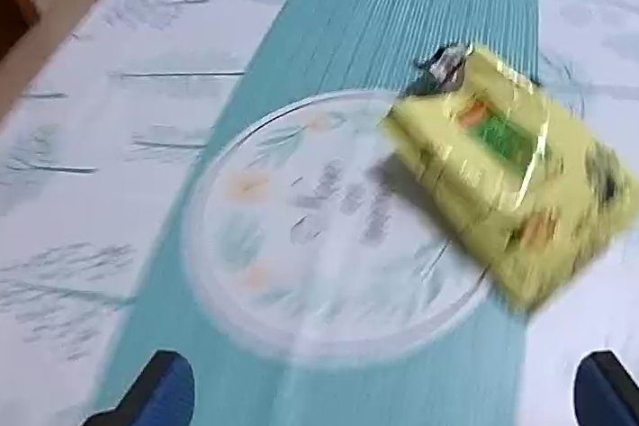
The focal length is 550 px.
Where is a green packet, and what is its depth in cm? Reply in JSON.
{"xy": [528, 189], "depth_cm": 29.1}
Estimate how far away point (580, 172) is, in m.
0.30
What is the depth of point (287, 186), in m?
0.35
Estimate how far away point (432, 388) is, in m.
0.26
